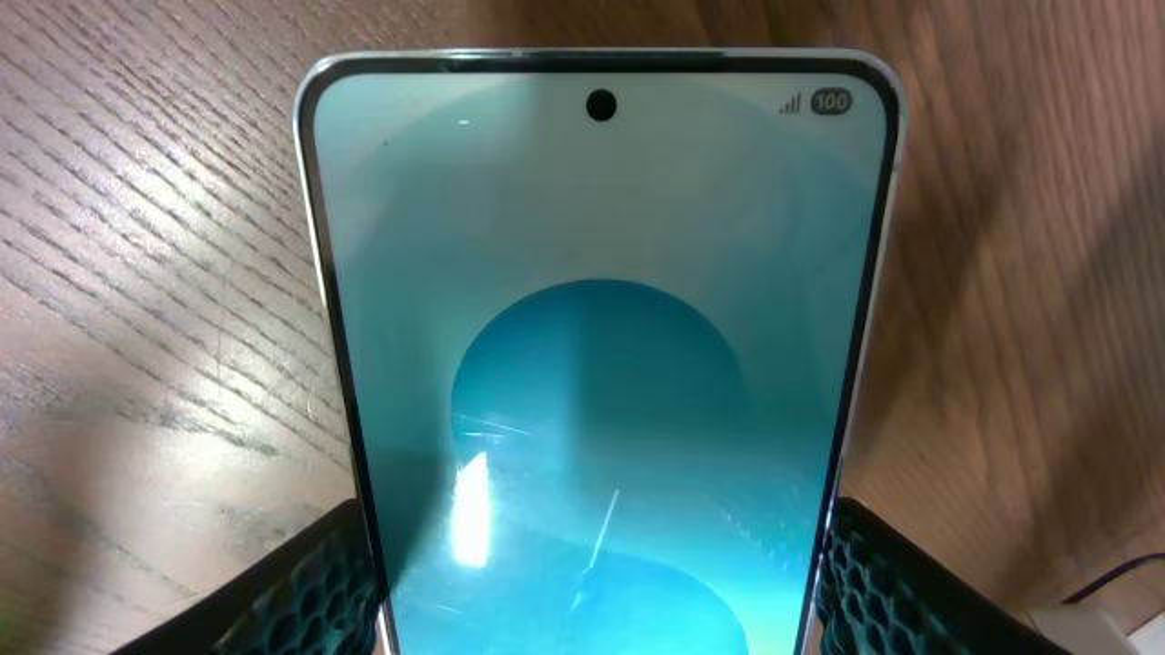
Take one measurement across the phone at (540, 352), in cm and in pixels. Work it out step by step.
Actual size ≈ 6.8 cm
Edges: (337, 352), (861, 352)
Size in the image = 861 - 337 = 524 px
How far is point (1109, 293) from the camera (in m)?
0.265
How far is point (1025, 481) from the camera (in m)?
0.323
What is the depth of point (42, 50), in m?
0.131
